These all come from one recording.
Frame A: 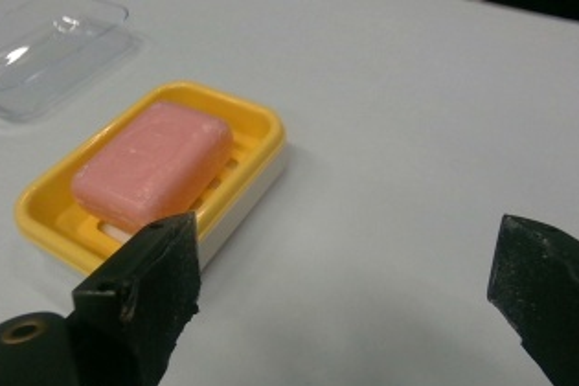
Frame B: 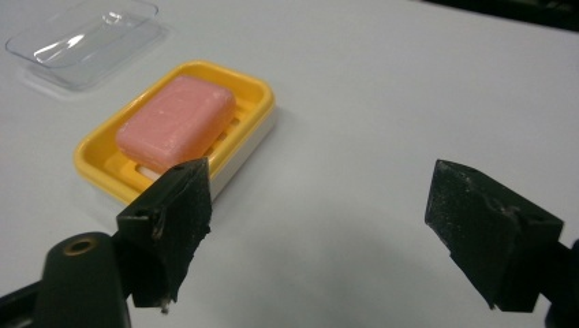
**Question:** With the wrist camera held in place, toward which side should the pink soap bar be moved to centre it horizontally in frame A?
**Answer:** right

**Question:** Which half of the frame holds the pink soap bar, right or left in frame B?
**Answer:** left

